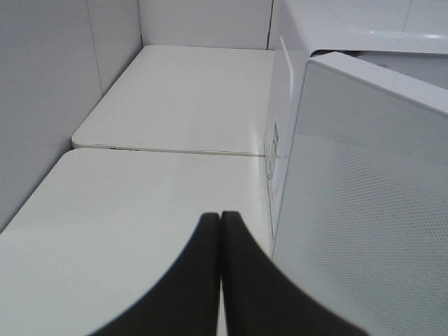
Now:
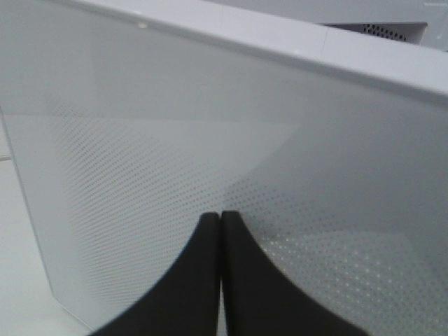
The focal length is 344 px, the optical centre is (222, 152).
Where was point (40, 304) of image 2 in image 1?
hidden
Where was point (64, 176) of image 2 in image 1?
[324, 172]
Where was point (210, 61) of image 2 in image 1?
out of view
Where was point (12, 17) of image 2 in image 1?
[333, 80]
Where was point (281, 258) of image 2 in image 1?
out of view
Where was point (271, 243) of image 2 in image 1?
out of view
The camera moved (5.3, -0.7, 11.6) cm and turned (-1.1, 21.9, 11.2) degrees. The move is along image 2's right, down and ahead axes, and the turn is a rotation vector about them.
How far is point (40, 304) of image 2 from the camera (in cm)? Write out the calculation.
In image 1: hidden, so can't triangulate
Depth by eye ≈ 27.6 cm
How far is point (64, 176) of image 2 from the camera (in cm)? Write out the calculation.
In image 1: (324, 172)
Lens distortion: small
With the camera's turn undone = (324, 172) rotated by (1.1, -21.9, -11.2) degrees = (192, 158)
Disparity in x = 192 - 64 = 128 px
Pixels from centre = 192 - 222 = -30 px
Depth = (focal length · move right - pixels from centre · move ahead) / disparity = (344 · 5.3 - (-30) · 11.6) / 128 = (1823.2 - (-348)) / 128 = 2171.2 / 128 = 17.0 cm
